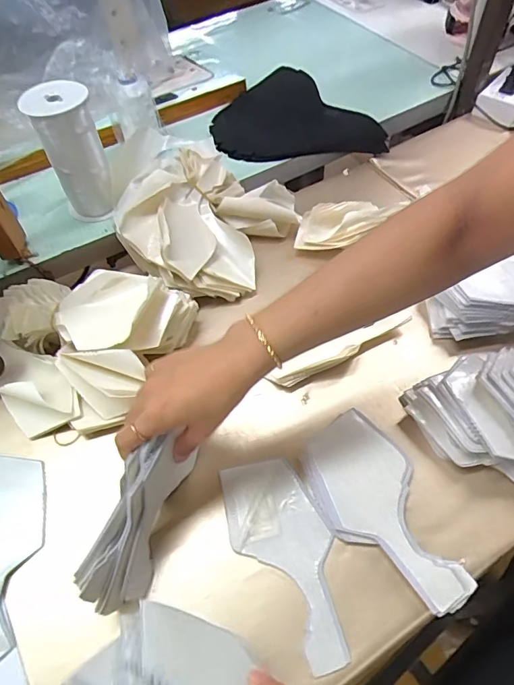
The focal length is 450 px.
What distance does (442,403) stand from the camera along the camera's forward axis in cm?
46.3

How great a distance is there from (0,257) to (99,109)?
293mm

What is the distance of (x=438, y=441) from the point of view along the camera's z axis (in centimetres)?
45.9

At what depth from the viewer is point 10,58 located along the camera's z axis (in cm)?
61.6

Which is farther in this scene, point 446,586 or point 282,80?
point 282,80

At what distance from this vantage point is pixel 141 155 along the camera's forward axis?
1.958 feet

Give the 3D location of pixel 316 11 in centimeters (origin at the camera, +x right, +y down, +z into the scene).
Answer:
(13.0, -72.1, 98.6)

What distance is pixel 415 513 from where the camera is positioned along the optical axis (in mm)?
431

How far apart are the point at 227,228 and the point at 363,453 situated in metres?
0.336

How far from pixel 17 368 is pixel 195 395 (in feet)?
0.929

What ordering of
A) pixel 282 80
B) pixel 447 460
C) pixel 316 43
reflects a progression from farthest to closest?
1. pixel 316 43
2. pixel 282 80
3. pixel 447 460

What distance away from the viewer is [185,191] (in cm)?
59.8

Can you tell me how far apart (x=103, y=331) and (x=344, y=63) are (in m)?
0.751

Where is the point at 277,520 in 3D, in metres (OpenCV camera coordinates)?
(0.020, 0.171, 0.433)

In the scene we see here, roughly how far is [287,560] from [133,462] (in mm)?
168

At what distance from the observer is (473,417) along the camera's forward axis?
444 mm

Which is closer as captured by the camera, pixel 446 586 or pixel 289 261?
pixel 446 586

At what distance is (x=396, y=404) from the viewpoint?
49.7 centimetres

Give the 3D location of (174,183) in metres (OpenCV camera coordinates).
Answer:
(-0.107, -0.207, 0.589)

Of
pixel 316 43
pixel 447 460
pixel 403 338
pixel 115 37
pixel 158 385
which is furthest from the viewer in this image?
pixel 316 43

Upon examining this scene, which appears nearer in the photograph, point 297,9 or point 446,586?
point 446,586

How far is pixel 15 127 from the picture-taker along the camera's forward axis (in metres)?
0.646

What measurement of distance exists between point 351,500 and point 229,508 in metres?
0.118
